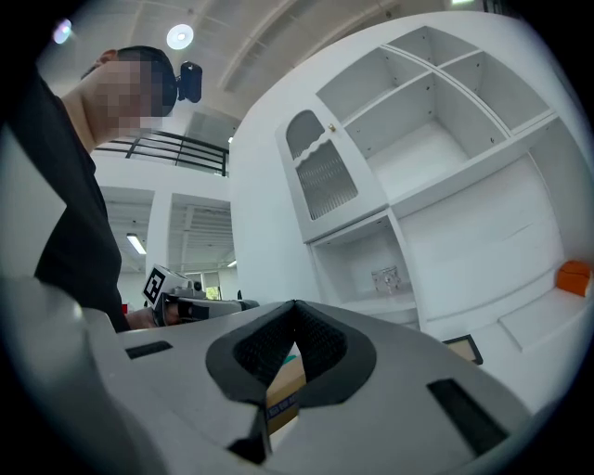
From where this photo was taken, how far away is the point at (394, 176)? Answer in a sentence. The point at (394, 176) lies at roughly 49.4 centimetres from the camera.
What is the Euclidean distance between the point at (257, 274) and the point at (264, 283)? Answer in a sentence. The actual distance between the point at (257, 274) and the point at (264, 283) is close to 12.4 centimetres.
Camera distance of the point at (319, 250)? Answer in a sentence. Along the camera's viewing axis, the point at (319, 250) is 49.5 centimetres out.
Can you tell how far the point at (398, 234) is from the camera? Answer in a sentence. The distance from the camera to the point at (398, 234) is 30.0 centimetres.
